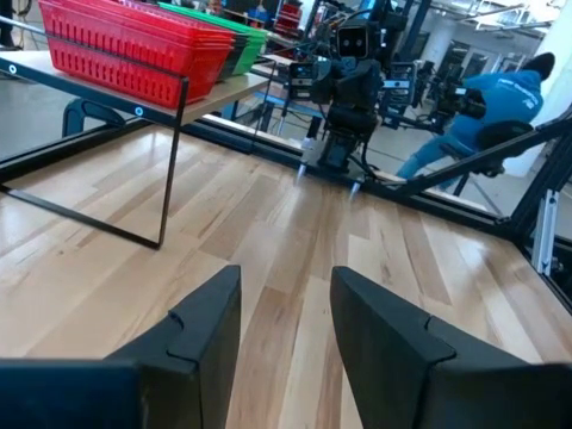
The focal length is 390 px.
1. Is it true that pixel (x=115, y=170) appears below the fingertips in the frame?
no
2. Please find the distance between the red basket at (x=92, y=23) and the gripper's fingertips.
about 0.314 m
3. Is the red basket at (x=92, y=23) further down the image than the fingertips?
no
